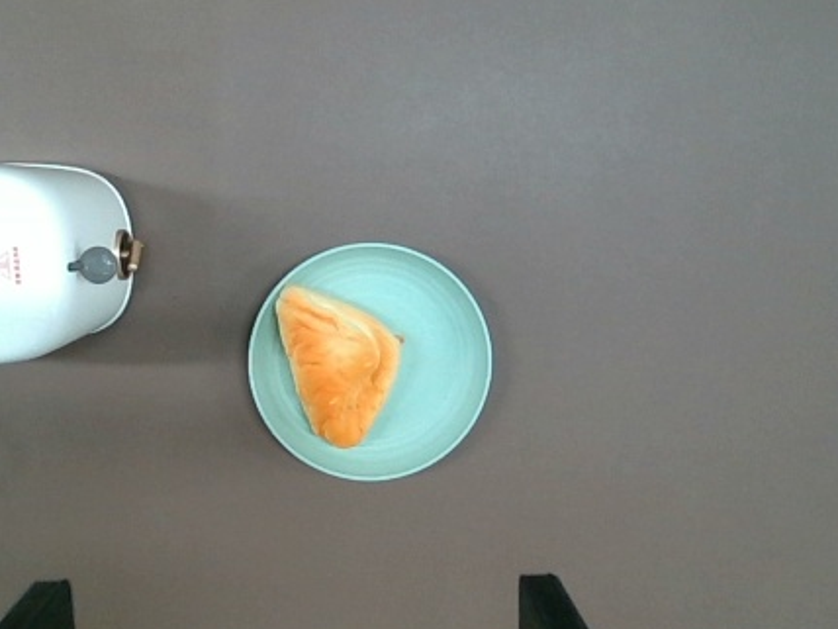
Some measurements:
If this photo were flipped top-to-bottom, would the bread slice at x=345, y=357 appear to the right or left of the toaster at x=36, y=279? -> right
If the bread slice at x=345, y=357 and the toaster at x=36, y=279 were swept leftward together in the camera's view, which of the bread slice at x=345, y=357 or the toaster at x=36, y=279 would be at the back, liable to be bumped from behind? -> the bread slice
